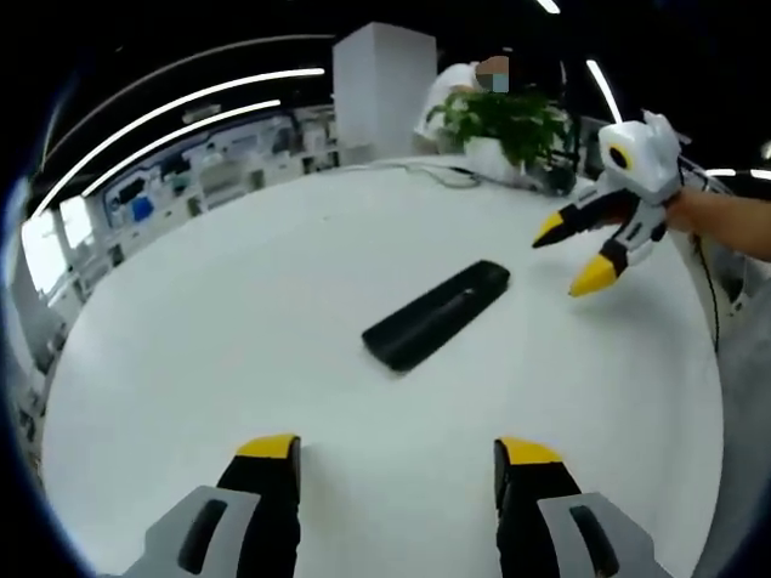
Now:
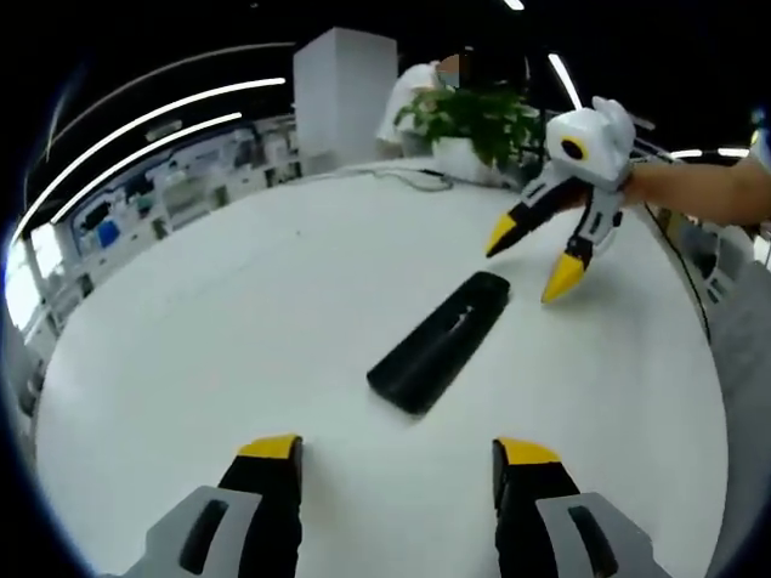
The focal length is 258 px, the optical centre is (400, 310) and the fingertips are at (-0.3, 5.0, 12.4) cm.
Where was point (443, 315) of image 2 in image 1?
[441, 293]
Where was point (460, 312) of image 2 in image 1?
[457, 293]
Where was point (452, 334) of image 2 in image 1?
[445, 310]
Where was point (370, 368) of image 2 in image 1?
[366, 332]
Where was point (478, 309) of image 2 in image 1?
[476, 292]
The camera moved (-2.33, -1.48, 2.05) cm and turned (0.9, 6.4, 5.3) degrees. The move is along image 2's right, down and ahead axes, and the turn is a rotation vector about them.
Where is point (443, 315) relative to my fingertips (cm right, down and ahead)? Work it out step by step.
In image 1: (441, 293)
Lens distortion: small
Corrected for the turn = (441, 293) rotated by (-0.9, -6.4, -5.3) degrees = (410, 295)
Disparity in x = 410 - 443 = -33 px
Pixels from centre = 410 - 400 = 10 px
Depth = (focal length × move right - pixels from centre × move ahead) / disparity = (258 × (-2.33) - 10 × 2.05) / (-33) = (-601.14 - 20.5) / (-33) = -621.64 / (-33) = 18.8 cm
Right of the camera = (x - centre x) × depth / focal length = (443 - 400) × 18.8 / 258 = 3.1 cm
Down from the camera = (y - centre y) × depth / focal length = (315 - 310) × 18.8 / 258 = 0.4 cm
From the fingertips = (right, down, depth) - fingertips = (3.1, 0.4, 18.8) - (-0.3, 5.0, 12.4) = (3.4, -4.6, 6.4) cm
If I closed now, would that point be between the fingertips? no
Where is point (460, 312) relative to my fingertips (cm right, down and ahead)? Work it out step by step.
In image 1: (457, 293)
Lens distortion: small
Corrected for the turn = (457, 293) rotated by (-0.9, -6.4, -5.3) degrees = (426, 294)
Disparity in x = 426 - 460 = -34 px
Pixels from centre = 426 - 400 = 26 px
Depth = (focal length × move right - pixels from centre × move ahead) / disparity = (258 × (-2.33) - 26 × 2.05) / (-34) = (-601.14 - 53.3) / (-34) = -654.44 / (-34) = 19.2 cm
Right of the camera = (x - centre x) × depth / focal length = (460 - 400) × 19.2 / 258 = 4.5 cm
Down from the camera = (y - centre y) × depth / focal length = (312 - 310) × 19.2 / 258 = 0.1 cm
From the fingertips = (right, down, depth) - fingertips = (4.5, 0.1, 19.2) - (-0.3, 5.0, 12.4) = (4.8, -4.9, 6.8) cm
If I closed now, would that point be between the fingertips? no
